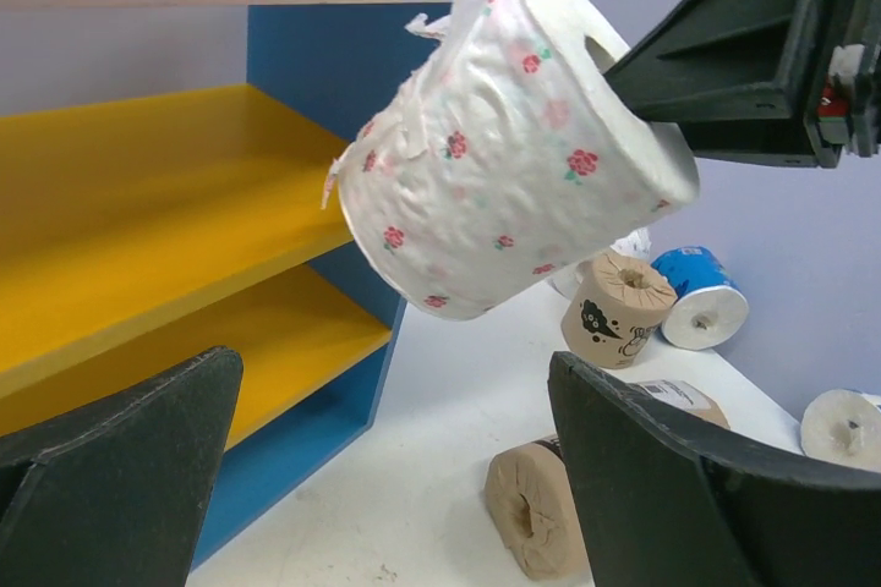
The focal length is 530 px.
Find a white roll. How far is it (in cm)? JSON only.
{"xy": [504, 171], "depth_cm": 18.6}
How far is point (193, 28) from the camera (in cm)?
43.2
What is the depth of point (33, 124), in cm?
31.9
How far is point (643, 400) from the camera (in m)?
0.104
